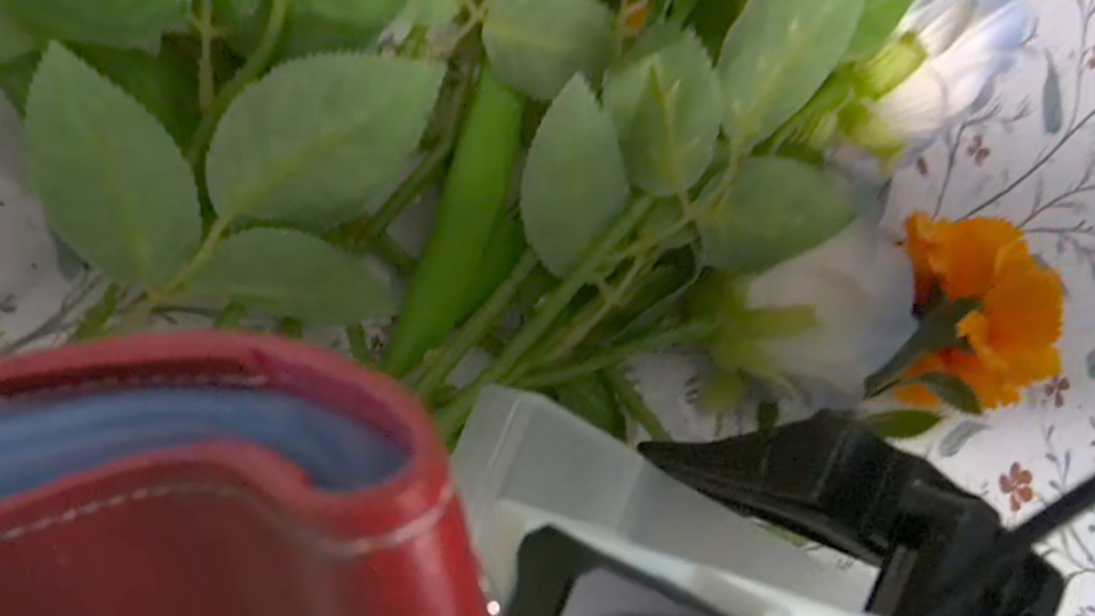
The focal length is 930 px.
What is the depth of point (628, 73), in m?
0.260
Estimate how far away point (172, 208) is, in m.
0.216
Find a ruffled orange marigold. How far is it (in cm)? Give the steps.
Pixel: (975, 268)
Opposite edges: (984, 218), (984, 407)
Apparent size = 407 - 218 = 189 px
Real size ~ 6.5 cm
Depth = focal length * real size / apparent size = 930 * 6.5 / 189 = 32.0 cm
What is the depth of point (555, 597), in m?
0.133
